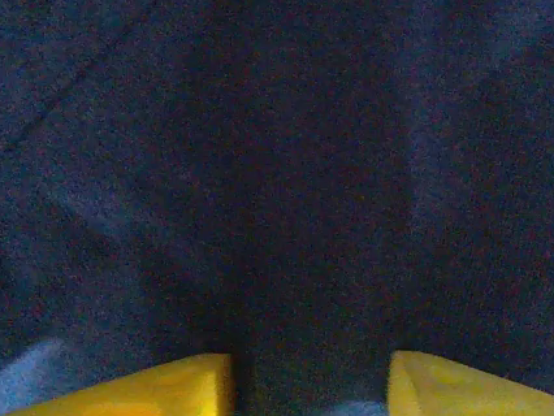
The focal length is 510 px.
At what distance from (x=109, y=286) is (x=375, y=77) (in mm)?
58

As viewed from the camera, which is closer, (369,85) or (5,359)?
(369,85)

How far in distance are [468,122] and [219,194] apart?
40 mm

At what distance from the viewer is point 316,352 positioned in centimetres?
9.4

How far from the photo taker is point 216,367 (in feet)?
0.283

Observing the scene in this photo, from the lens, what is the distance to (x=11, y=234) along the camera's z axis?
3.54 inches

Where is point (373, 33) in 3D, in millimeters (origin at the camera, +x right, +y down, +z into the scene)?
(14, -25, 71)

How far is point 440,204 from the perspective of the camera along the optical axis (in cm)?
8.0

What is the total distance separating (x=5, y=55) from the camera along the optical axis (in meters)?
0.078

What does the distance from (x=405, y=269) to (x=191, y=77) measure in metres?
0.047

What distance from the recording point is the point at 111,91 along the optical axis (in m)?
0.079

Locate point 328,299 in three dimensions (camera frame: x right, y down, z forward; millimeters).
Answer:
(9, 16, 89)

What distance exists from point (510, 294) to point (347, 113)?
0.141ft

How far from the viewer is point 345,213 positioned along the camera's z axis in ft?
0.270

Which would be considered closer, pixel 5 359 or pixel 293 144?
pixel 293 144

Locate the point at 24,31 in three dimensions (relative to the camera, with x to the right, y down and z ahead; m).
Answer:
(-0.037, -0.026, 0.077)

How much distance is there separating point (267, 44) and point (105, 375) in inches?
2.70

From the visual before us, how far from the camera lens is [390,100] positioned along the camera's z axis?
0.245 ft

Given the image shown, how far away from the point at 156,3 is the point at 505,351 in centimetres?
8.3

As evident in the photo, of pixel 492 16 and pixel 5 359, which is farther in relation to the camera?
pixel 5 359

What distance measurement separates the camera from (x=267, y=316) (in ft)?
0.301
